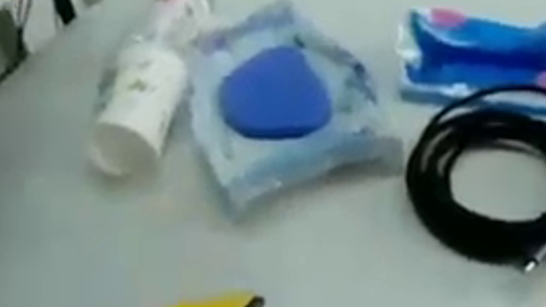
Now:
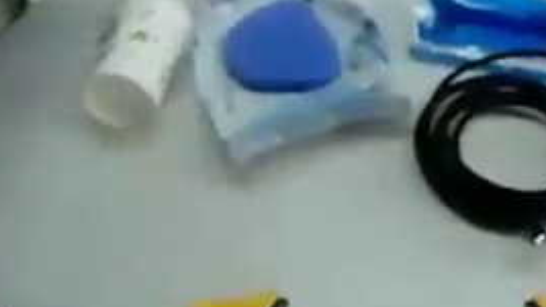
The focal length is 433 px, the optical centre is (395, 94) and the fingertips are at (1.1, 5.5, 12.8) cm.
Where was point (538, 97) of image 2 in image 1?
[525, 129]
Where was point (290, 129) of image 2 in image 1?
[288, 173]
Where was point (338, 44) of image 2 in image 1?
[329, 87]
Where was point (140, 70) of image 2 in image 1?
[139, 120]
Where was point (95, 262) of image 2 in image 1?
[101, 305]
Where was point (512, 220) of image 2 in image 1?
[502, 250]
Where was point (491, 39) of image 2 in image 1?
[478, 76]
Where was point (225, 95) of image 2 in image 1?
[223, 142]
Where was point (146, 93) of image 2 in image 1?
[147, 142]
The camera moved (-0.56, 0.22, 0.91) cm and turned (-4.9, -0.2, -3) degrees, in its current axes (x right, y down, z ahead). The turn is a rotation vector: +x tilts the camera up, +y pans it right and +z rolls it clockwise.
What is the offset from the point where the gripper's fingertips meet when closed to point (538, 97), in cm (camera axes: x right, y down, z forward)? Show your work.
Match in image 1: (525, 129)
Lens distortion: too large to triangulate
Depth by eye ≈ 24.4 cm
Right of the camera ≈ 8.4 cm
Down from the camera ≈ 0.2 cm
From the fingertips = (right, down, depth) - fingertips = (8.4, 0.2, 24.4) - (1.1, 5.5, 12.8) = (7.3, -5.3, 11.6) cm
Would closing now pinch that exact spot? no
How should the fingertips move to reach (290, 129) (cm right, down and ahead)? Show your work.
Match in image 1: (288, 173)
Lens distortion: small
With the camera's turn undone = (288, 173) rotated by (4.9, 0.2, 3) degrees = (288, 130)
Shift in x = 288 - 290 = -2 px, too small to triangulate
Depth by eye ≈ 22.5 cm
Right of the camera ≈ -5.6 cm
Down from the camera ≈ 1.9 cm
From the fingertips = (right, down, depth) - fingertips = (-5.6, 1.9, 22.5) - (1.1, 5.5, 12.8) = (-6.7, -3.6, 9.7) cm
Would closing now pinch that exact spot? no
